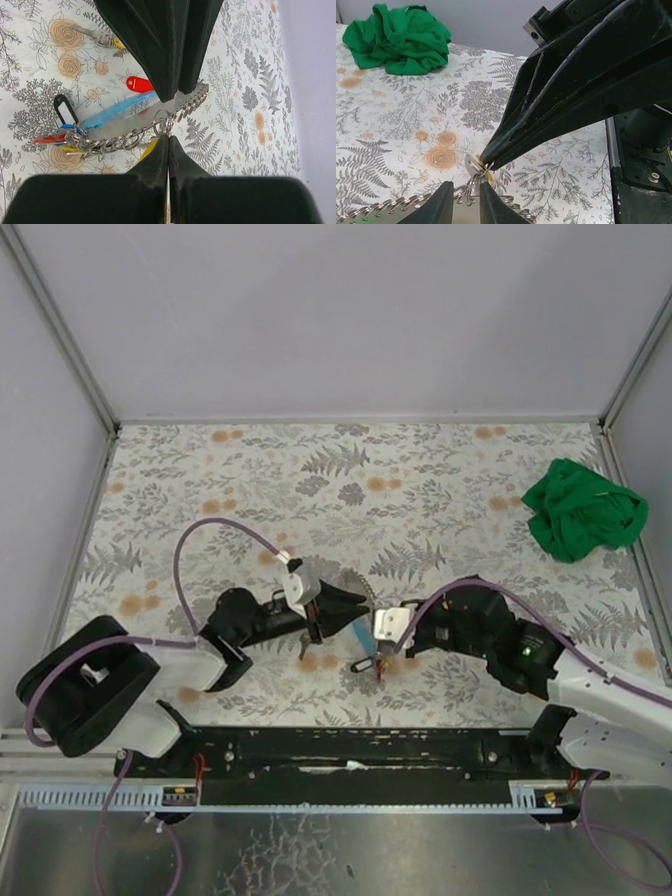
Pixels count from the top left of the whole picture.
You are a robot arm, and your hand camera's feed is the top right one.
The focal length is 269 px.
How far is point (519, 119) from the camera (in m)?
0.161
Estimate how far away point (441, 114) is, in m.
0.449
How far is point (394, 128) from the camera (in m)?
0.417
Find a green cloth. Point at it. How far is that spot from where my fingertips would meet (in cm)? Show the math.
Where the fingertips would meet: pixel (464, 186), depth ≈ 14.9 cm
Green cloth: pixel (399, 36), depth ≈ 50.2 cm
Ahead = object depth − fingertip depth = 50.2 − 14.9 = 35.3 cm
Right of the fingertips ≈ -13.4 cm
Down from the fingertips ≈ -23.8 cm
Straight-line distance = √(ahead² + right² + down²) = √(35.3² + (-13.4)² + (-23.8)²) = 44.6 cm
